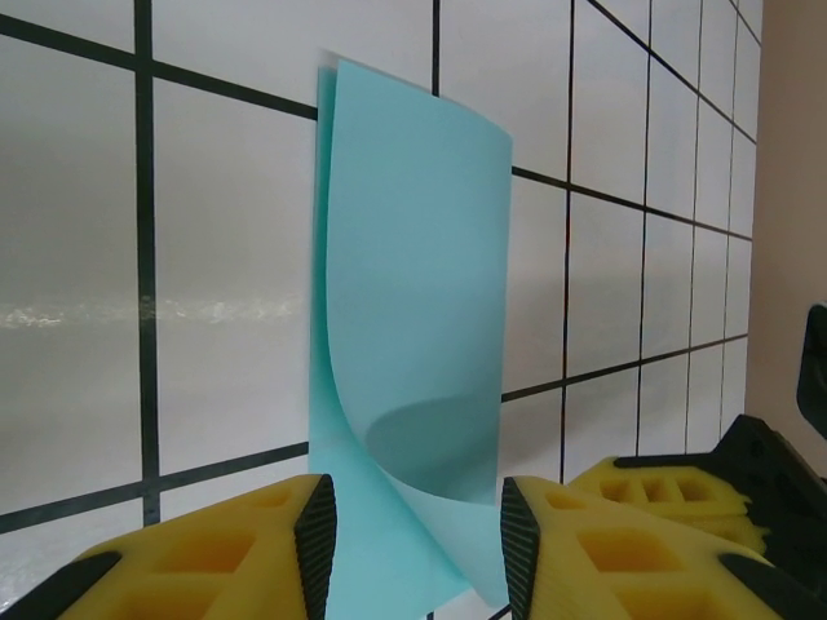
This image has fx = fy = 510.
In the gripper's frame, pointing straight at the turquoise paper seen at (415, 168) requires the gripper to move up.
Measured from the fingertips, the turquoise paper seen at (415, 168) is 12.2 cm away.
